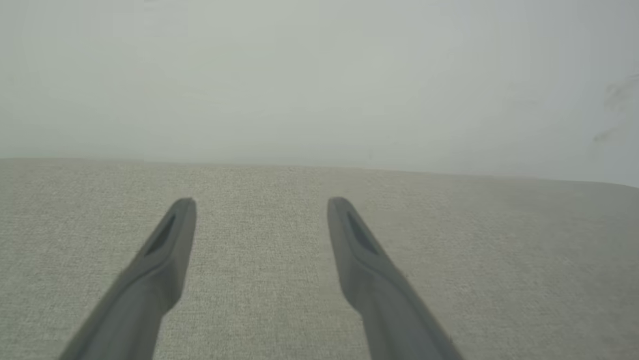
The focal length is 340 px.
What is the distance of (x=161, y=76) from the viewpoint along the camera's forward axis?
467 millimetres

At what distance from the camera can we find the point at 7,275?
0.202m

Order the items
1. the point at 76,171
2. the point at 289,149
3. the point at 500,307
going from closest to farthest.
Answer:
the point at 500,307, the point at 76,171, the point at 289,149

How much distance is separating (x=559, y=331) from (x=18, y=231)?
430 millimetres

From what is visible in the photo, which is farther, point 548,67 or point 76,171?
point 548,67

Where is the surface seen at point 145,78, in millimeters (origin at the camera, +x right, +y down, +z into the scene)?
(-256, -151, 463)

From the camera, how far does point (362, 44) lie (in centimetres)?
51.6

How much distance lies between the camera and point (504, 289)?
0.289 meters

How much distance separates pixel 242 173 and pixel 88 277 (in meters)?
0.198

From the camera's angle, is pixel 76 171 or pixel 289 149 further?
pixel 289 149

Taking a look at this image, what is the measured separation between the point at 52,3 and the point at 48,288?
1.299ft

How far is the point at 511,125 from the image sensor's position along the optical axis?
66.1cm

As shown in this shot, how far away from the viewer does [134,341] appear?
60 millimetres

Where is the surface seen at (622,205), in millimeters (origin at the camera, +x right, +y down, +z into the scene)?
(408, 34, 491)

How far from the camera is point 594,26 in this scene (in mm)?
592

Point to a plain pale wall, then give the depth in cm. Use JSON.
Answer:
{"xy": [276, 52], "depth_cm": 49.0}

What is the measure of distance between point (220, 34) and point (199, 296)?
0.377m

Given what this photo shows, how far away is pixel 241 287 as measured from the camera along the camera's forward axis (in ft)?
0.775
